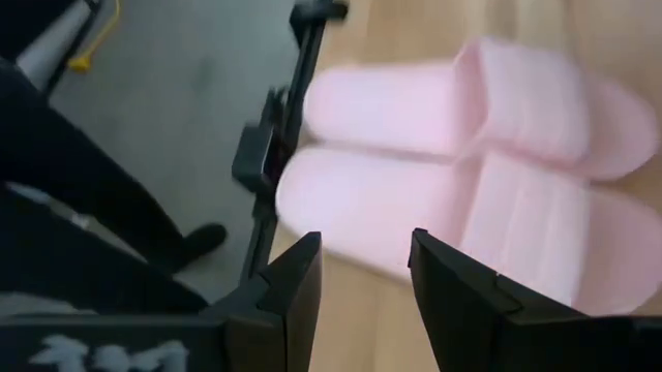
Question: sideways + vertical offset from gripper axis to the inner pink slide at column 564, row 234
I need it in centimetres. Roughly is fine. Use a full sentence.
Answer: The in-plane displacement from the gripper axis to the inner pink slide at column 564, row 234 amounts to 12 cm to the right and 4 cm down.

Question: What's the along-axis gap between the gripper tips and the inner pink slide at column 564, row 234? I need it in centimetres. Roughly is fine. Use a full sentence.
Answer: The fingertips would draw level with the inner pink slide at column 564, row 234 after a forward move of 7 cm.

